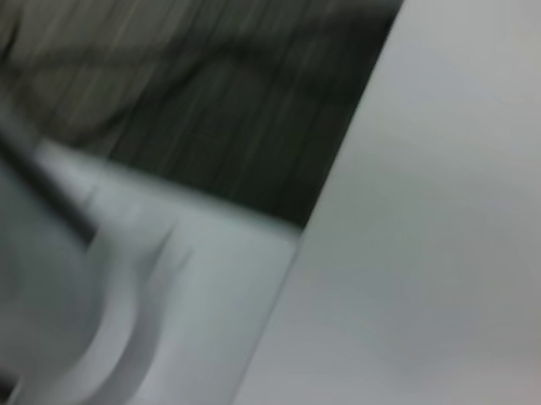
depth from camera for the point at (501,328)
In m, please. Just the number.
0.332

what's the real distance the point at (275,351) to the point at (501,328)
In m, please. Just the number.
0.089

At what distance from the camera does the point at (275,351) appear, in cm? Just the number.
33.8

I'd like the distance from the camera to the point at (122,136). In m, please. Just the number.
1.117

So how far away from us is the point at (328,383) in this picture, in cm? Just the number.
33.0

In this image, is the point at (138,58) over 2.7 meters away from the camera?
Nope

